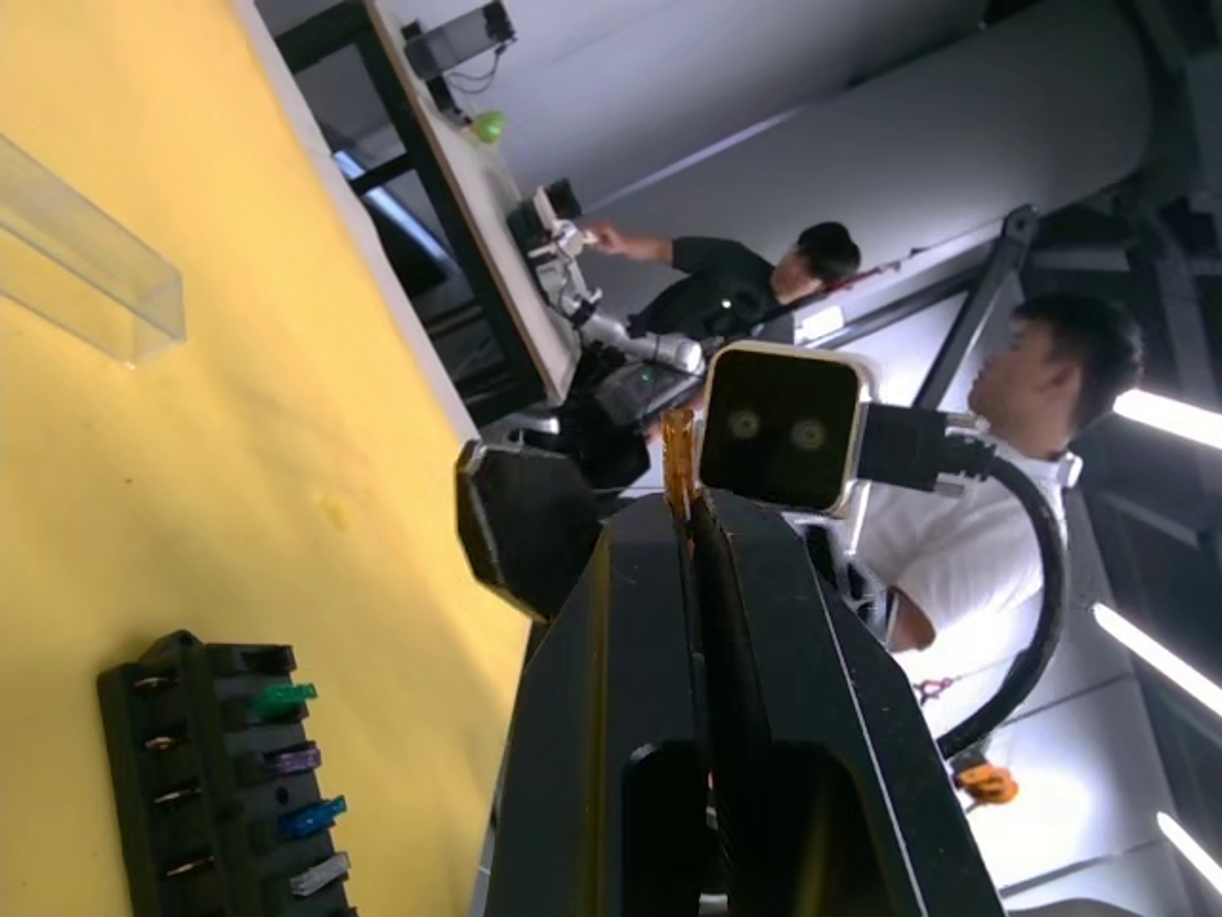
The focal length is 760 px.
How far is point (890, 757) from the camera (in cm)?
5.9
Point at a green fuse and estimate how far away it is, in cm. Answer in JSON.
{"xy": [273, 702], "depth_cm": 19.6}
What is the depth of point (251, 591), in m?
0.266
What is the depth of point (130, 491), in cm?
23.1
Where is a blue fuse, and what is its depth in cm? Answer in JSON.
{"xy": [316, 816], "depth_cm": 19.0}
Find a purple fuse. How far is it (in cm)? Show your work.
Pixel: (298, 759)
Edge pixels: (269, 767), (319, 753)
Size in pixels = sqrt((319 - 269)^2 + (767 - 753)^2) = 52 px
Real size: about 1.3 cm
Distance from the camera = focal length * real size / size in pixels = 760 * 1.3 / 52 = 19.0 cm
